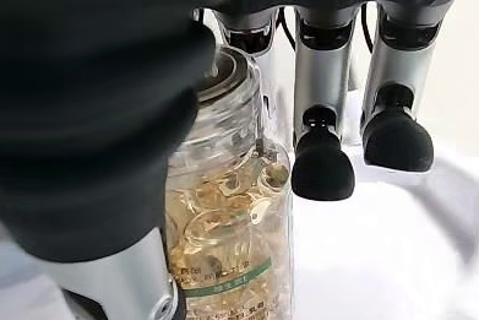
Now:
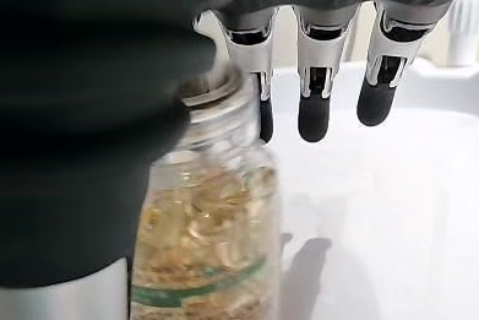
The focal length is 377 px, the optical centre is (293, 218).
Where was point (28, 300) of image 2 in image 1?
on the gripper
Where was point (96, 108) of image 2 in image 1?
on the gripper
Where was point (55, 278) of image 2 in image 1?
on the gripper
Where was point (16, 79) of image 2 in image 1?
on the gripper
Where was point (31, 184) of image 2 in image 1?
on the gripper
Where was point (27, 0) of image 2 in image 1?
on the gripper
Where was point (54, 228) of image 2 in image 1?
on the gripper
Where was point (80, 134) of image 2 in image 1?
on the gripper
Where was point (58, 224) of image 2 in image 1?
on the gripper
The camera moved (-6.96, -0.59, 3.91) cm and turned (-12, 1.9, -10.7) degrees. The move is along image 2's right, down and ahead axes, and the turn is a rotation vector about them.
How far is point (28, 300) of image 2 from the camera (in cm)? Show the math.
Same point in image 1: it moves with the camera, so can't triangulate
Depth by eye ≈ 5.3 cm
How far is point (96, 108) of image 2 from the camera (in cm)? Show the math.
Same point in image 1: it moves with the camera, so can't triangulate
Depth by eye ≈ 4.3 cm
